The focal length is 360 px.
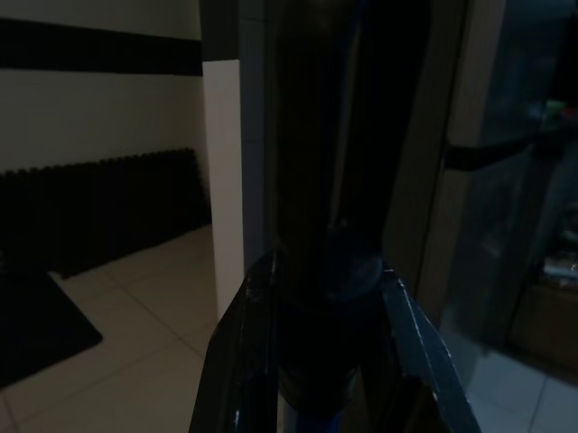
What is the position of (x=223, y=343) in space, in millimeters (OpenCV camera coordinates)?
(-13, 24, 68)

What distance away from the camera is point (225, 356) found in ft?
0.215

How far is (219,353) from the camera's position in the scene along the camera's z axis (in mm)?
67

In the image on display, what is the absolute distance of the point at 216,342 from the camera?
6.9 cm

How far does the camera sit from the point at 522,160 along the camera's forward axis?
895mm

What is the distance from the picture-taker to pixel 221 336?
0.228 ft

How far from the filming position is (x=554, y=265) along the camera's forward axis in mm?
1186

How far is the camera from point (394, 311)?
72 mm

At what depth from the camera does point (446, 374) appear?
6.2 centimetres

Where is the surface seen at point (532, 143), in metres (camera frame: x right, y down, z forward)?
(0.616, -0.188, 0.910)

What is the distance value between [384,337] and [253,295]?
28mm

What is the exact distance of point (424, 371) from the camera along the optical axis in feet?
0.205

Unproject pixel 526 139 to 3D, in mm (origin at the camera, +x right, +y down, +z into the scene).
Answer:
(587, -195, 887)
